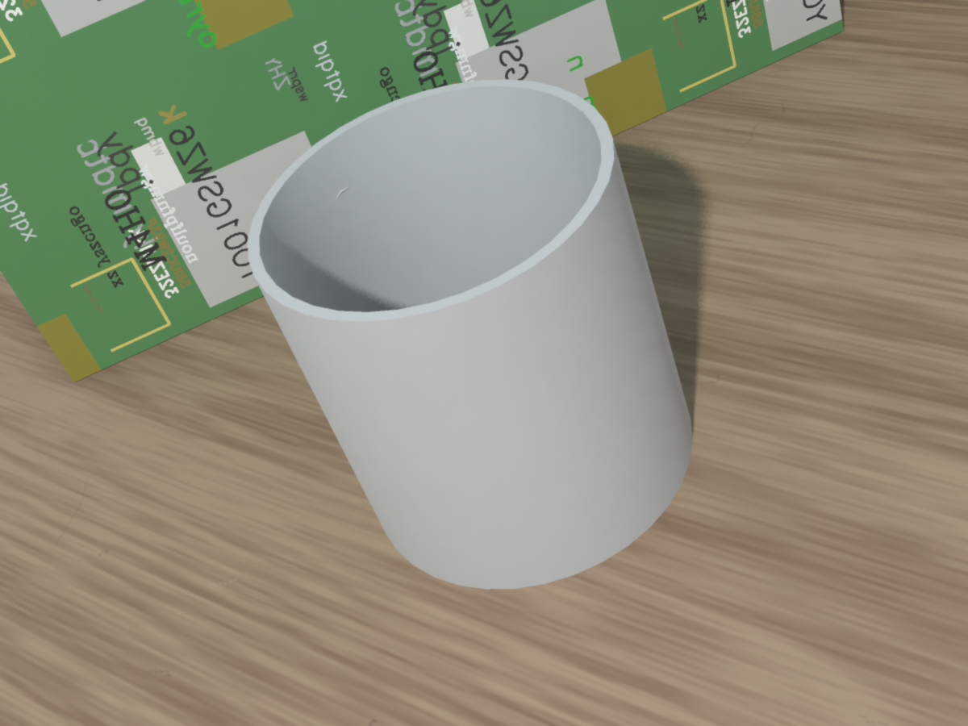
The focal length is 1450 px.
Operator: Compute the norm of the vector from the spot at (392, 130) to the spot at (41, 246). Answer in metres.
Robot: About 0.144 m.
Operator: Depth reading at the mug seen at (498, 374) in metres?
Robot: About 0.324 m.
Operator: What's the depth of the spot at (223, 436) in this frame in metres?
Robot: About 0.451 m.
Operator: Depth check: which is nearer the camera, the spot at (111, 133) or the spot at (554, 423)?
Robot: The spot at (554, 423).
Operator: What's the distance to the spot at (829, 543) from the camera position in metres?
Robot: About 0.355 m.
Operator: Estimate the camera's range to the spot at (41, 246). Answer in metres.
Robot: About 0.461 m.
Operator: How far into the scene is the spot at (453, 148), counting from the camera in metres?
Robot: About 0.387 m.
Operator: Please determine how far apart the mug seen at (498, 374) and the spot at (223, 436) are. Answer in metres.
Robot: About 0.154 m.
